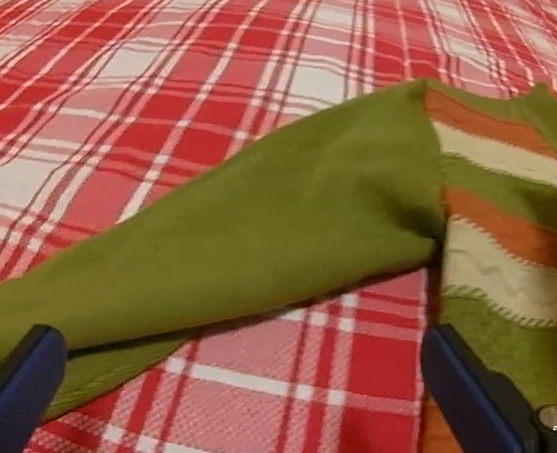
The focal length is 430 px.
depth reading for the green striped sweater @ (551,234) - 238 millimetres.
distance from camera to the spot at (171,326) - 169 millimetres.
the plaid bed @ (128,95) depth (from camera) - 297 millimetres.
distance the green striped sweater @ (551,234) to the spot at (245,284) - 203 millimetres.
